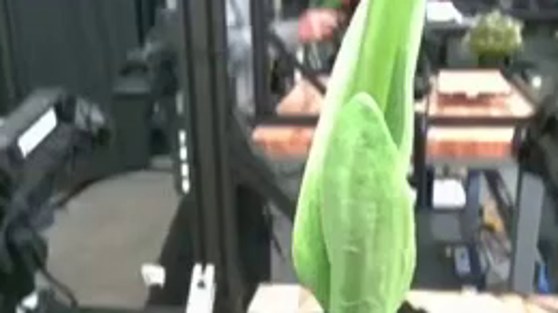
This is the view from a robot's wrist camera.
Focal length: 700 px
Of the spot at pixel (61, 241) and the spot at pixel (389, 294), the camera is closer to the spot at pixel (389, 294).
In the comparison between the spot at pixel (97, 204) and the spot at pixel (492, 125), the closer to the camera is the spot at pixel (492, 125).
Straight-line distance, the spot at pixel (97, 204) to the spot at pixel (389, 294): 11.9 ft.
The distance separating the spot at pixel (479, 123) and the spot at pixel (492, 125) is roughly 0.1 ft.
The spot at pixel (490, 133) lies at a distance from the spot at pixel (134, 309) of about 3.5 ft.
The camera sees the spot at pixel (490, 133) at a depth of 5.2 ft.
The camera depth at the spot at pixel (479, 123) is 5.4 ft.
The spot at pixel (134, 309) sits 2.5 ft from the camera.
